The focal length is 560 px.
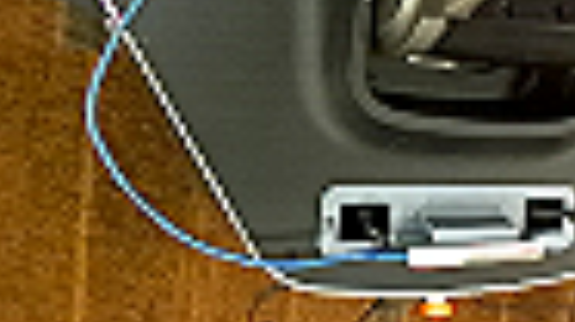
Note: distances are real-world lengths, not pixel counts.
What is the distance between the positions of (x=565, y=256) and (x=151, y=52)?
1.189 feet

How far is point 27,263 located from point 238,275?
250 mm

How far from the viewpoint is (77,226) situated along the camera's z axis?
0.721 meters

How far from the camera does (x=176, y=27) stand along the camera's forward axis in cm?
36.8

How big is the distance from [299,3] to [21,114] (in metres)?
0.431

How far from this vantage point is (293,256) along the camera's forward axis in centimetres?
40.4

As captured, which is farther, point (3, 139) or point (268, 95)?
point (3, 139)

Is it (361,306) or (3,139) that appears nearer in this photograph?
(3,139)

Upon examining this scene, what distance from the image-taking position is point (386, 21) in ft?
1.087

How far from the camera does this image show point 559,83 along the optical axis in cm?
44.1

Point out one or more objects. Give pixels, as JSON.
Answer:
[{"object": "blue cable", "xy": [108, 164]}]

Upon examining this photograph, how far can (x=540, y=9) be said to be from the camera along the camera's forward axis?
0.801ft

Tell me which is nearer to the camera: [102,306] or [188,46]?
[188,46]

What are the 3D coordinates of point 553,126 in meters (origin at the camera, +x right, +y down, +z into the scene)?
(0.201, -0.025, 0.404)

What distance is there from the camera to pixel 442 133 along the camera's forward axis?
0.398 metres

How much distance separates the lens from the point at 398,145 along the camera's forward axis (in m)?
0.405

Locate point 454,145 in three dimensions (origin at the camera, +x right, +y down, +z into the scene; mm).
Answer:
(127, -11, 414)
